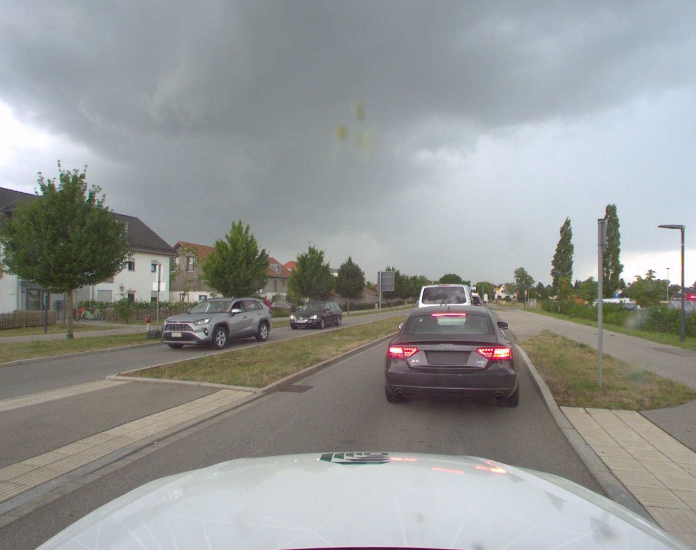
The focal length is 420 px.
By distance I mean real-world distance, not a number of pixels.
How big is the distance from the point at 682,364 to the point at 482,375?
740 centimetres

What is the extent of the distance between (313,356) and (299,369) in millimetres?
1590

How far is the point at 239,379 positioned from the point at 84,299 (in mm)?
31722

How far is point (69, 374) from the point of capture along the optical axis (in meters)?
8.73

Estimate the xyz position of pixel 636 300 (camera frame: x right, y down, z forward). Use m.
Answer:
(21.48, 1.88, 30.92)

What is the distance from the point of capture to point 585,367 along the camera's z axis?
826 centimetres

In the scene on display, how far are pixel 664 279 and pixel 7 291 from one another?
149ft

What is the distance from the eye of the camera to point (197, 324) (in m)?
12.4

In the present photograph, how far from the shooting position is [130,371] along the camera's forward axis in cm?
878

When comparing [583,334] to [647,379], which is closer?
[647,379]

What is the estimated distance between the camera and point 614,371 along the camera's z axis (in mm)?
7639

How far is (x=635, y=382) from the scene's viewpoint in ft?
22.2

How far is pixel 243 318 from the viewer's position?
46.2ft

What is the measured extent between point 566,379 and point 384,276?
53933mm

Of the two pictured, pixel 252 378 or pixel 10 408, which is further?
pixel 252 378

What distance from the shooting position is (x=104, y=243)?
16928mm

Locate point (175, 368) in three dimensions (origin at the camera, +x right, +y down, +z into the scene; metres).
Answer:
(-3.67, 1.97, 8.75)

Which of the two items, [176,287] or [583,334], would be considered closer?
[583,334]

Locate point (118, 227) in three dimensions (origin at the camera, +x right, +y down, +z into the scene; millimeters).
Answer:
(-9685, -1949, 17683)

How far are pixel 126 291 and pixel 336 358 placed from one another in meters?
32.9

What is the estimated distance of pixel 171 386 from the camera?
23.6ft

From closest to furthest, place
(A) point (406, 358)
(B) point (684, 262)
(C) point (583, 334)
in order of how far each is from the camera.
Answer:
(A) point (406, 358)
(B) point (684, 262)
(C) point (583, 334)

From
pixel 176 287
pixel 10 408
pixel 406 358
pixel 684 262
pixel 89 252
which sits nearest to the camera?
pixel 406 358
